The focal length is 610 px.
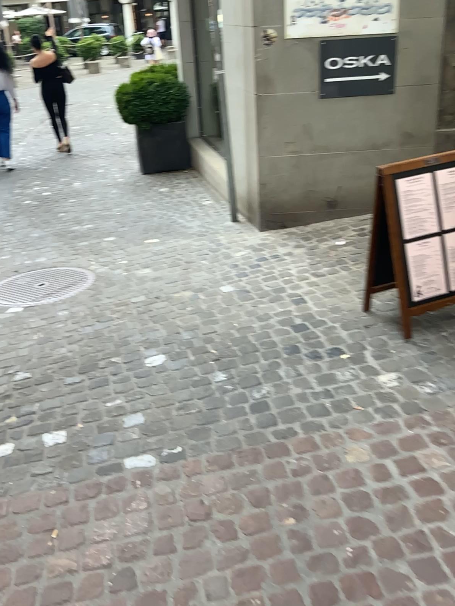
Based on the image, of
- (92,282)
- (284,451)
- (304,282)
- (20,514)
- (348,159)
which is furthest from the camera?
(348,159)

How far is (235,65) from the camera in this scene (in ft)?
15.2

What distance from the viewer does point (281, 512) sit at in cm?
207

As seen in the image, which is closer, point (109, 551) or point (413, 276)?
point (109, 551)

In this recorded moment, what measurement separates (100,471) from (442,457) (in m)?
1.26

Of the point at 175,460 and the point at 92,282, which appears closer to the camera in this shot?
the point at 175,460

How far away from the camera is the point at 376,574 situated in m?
1.79

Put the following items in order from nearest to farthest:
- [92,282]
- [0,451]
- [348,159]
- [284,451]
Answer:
1. [284,451]
2. [0,451]
3. [92,282]
4. [348,159]

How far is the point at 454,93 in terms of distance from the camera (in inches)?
174

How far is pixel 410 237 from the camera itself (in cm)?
292

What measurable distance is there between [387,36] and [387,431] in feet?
10.2

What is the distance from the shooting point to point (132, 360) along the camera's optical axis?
3.13 meters

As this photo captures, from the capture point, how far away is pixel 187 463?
92.9 inches

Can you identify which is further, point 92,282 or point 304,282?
point 92,282

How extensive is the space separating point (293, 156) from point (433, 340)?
2.21 metres

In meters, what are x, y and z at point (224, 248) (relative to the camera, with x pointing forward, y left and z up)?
(4.59, 0.02, 0.41)

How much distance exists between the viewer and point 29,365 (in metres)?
3.19

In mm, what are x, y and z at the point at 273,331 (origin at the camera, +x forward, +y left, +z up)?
(3242, -242, -150)

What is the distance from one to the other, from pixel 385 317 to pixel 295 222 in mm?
1841

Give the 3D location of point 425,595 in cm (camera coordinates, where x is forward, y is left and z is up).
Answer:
(171, -54, -80)

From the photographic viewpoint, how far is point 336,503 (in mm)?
2073

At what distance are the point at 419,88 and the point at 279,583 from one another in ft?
12.5

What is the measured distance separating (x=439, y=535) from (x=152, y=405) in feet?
4.32
